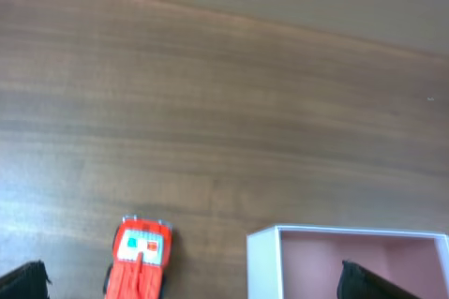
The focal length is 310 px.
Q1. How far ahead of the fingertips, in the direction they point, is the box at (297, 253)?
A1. 22.0 centimetres

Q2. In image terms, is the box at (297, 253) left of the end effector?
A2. No

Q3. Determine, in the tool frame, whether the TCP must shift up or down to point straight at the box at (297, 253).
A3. Down

